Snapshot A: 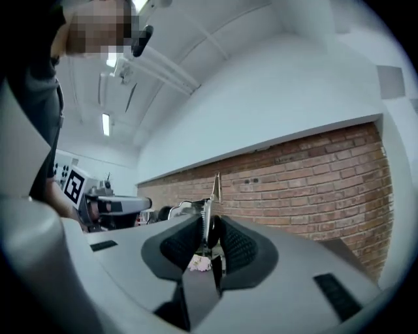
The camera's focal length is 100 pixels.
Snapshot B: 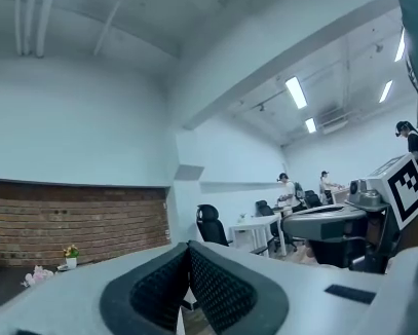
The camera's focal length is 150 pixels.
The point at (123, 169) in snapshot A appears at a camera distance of 3.3 m.
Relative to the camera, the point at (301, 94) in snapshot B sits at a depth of 2.7 m.
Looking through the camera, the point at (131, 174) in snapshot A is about 3.5 m away.
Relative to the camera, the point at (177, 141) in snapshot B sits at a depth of 1.7 m.
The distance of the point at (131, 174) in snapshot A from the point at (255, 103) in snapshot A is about 4.8 m.
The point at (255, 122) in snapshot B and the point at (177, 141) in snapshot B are 2.9 m apart.
